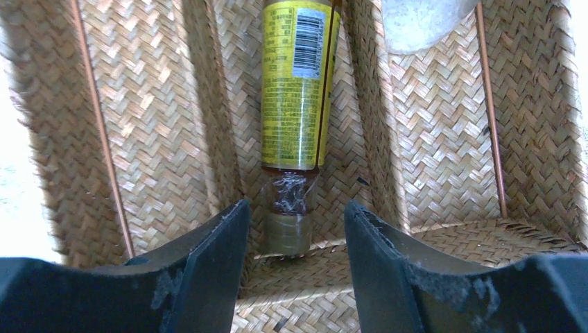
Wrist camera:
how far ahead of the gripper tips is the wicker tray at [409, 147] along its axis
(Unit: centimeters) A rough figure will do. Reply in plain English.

In the gripper's forward direction, the gap from the tips to the wicker tray at [409, 147] measures 5 cm.

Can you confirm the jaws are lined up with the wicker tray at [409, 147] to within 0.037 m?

nope

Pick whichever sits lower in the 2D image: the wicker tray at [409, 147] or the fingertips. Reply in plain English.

In the 2D image, the fingertips appear lower than the wicker tray at [409, 147].

